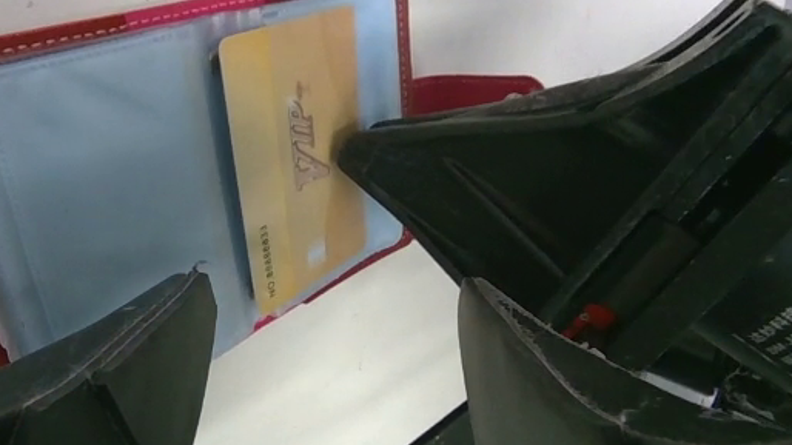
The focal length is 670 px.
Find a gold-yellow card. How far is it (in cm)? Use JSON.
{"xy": [288, 63], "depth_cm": 19.1}
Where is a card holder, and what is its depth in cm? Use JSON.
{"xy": [79, 105], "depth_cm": 15.3}
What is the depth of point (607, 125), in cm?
16.3
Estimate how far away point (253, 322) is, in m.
0.21
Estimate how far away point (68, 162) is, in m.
0.15
